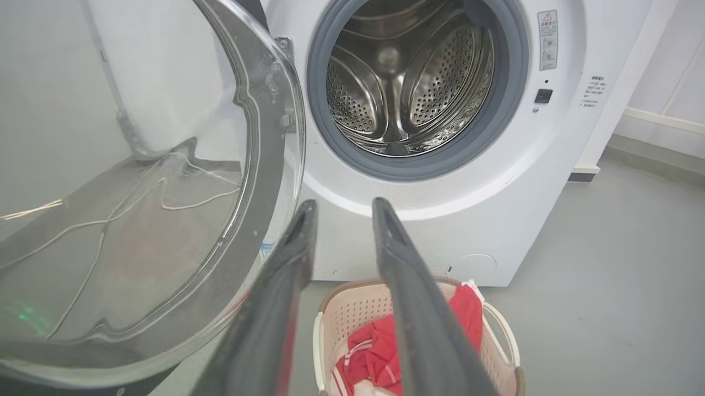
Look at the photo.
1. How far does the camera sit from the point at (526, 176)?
0.486 m
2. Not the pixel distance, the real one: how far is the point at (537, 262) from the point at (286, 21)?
0.872 m
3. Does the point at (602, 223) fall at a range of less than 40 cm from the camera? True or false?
false
